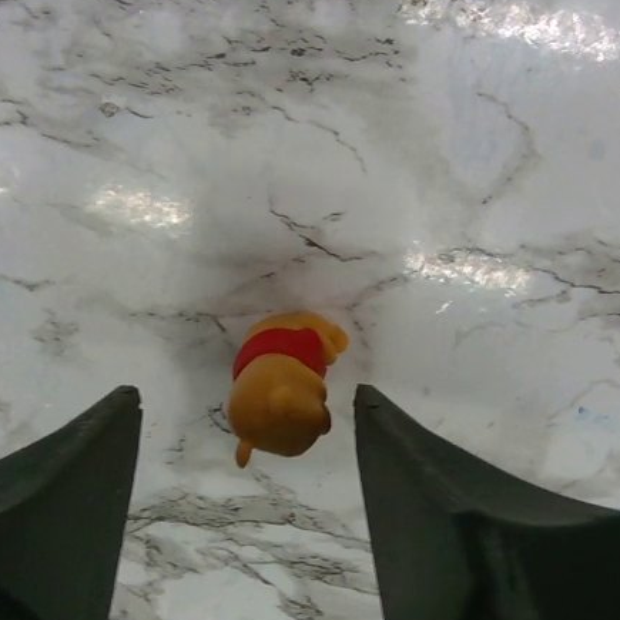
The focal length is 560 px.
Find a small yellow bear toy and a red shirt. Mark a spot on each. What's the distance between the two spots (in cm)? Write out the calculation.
Small yellow bear toy: pixel (280, 415), depth ≈ 13.3 cm
Red shirt: pixel (301, 344), depth ≈ 14.9 cm
Difference across the image ≈ 1.7 cm
Depth difference = 14.9 - 13.3 = 1.6 cm
Total distance = sqrt(difference across the image^2 + depth difference^2) = sqrt(1.7^2 + 1.6^2) = 2.3 cm
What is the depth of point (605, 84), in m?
0.14
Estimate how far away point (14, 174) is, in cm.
15.7
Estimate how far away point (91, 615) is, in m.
0.10
